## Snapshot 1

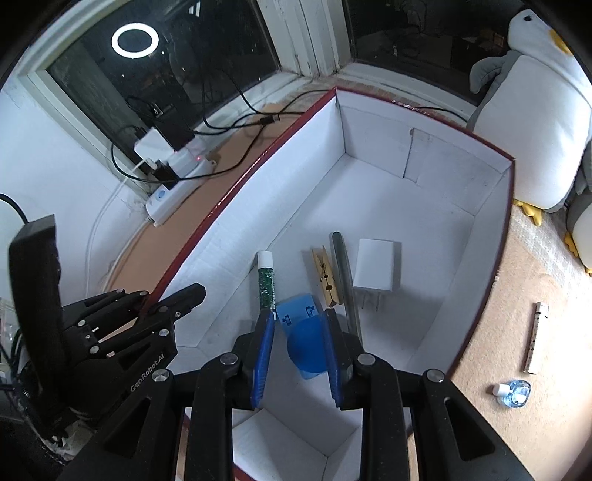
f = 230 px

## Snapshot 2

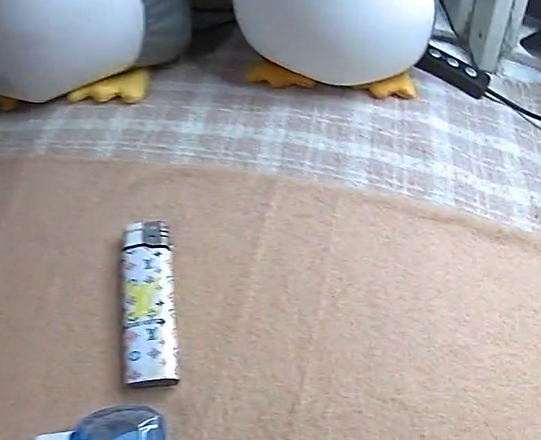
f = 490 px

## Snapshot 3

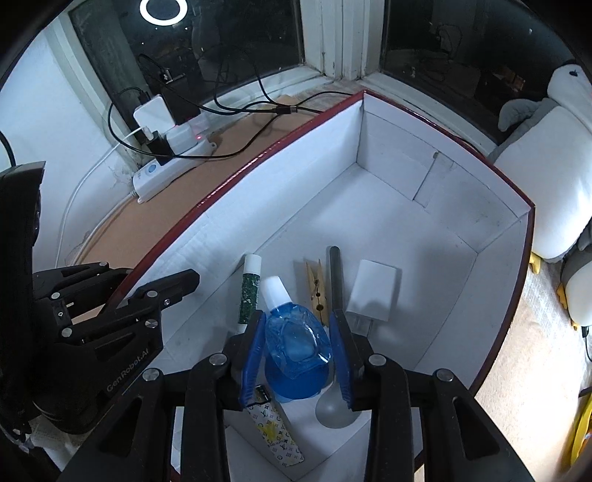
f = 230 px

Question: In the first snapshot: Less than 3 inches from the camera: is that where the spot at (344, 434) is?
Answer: no

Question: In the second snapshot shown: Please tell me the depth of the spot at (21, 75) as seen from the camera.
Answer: 11.1 inches

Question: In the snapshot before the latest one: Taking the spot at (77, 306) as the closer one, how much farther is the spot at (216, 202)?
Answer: 1.4 inches

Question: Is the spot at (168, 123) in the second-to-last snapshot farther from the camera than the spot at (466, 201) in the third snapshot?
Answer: yes

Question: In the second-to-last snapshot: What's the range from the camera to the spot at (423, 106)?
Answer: 11.8 inches

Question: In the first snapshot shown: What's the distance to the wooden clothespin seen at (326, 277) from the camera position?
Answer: 8.5 inches

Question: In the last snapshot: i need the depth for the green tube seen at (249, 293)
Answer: 7.5 inches

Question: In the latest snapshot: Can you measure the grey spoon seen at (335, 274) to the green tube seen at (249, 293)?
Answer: 3.1 inches

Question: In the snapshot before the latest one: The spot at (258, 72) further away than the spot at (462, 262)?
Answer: yes

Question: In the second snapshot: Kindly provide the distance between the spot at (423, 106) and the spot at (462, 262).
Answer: 4.6 inches

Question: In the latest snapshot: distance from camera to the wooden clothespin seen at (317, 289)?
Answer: 7.5 inches

